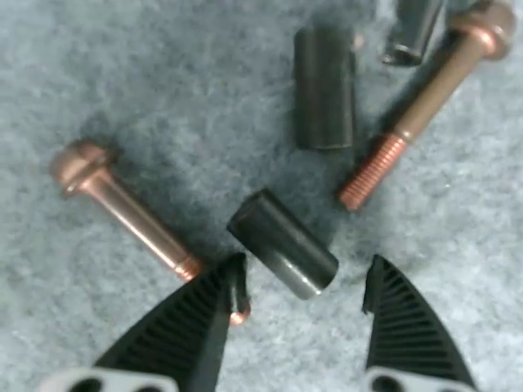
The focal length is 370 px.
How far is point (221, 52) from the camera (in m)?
0.112
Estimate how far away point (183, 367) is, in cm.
8.0
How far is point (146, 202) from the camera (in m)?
0.116
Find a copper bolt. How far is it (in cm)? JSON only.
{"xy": [123, 207], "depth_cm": 10.6}
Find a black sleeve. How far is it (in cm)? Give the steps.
Position in the image: (283, 242)
Opposite edges: (264, 264), (303, 226)
Span in pixels = sqrt((303 - 264)**2 + (264 - 226)**2) = 54 px
Actual span ~ 1.6 cm
Depth = focal length * actual span / span in pixels = 370 * 1.6 / 54 = 11.0 cm
